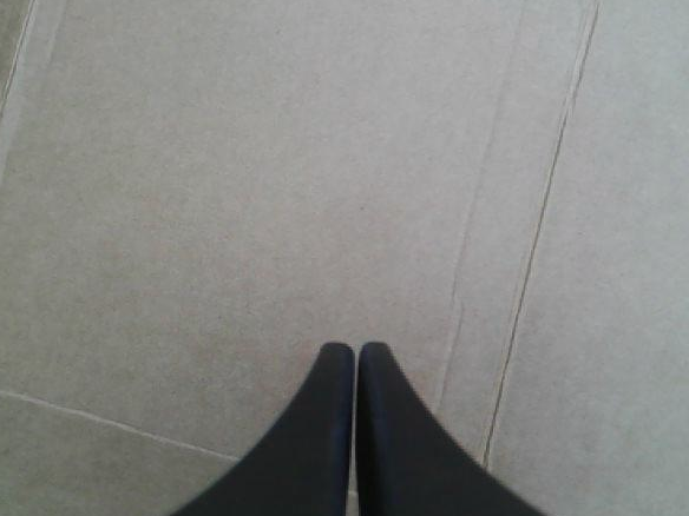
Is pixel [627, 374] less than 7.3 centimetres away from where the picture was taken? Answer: Nope
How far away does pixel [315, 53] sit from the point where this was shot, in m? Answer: 0.194 metres
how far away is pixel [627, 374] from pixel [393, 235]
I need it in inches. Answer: 3.2 inches
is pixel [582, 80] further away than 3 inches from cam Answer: Yep
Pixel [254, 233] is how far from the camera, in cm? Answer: 19.5 centimetres
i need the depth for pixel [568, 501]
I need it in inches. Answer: 7.1 inches
